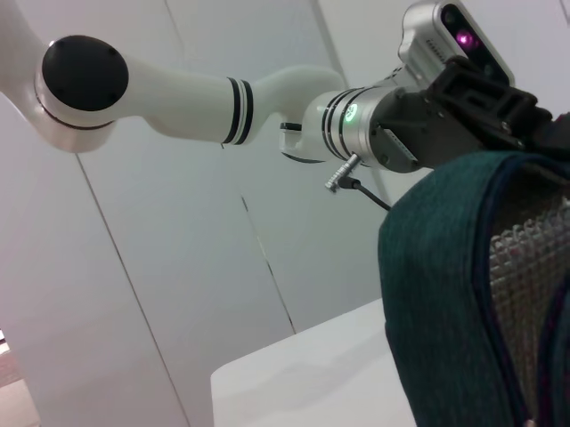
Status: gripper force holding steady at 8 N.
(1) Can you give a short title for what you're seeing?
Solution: Robot arm beside a fabric item
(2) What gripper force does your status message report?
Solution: 8 N
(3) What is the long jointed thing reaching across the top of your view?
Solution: A robot arm
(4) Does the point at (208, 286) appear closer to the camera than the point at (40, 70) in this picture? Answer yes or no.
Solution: no
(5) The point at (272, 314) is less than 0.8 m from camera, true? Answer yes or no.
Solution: no
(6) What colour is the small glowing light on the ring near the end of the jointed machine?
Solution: Green
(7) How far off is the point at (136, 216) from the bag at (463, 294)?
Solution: About 1.36 m.
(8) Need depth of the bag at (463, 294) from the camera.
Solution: I'd say 0.17 m.
